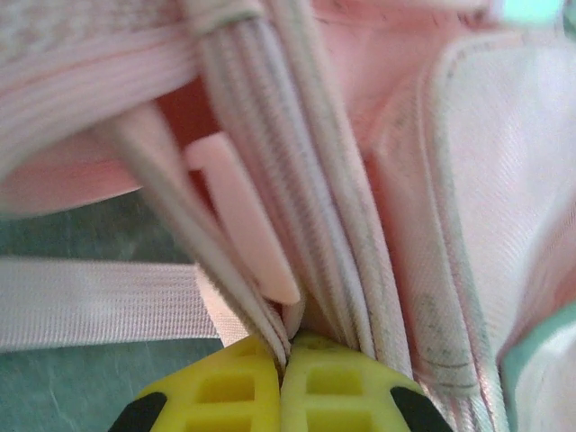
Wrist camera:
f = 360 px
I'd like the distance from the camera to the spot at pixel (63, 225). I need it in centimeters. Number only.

11.8

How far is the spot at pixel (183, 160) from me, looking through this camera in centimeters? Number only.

6.2

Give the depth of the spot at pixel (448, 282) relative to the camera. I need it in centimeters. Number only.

7.7

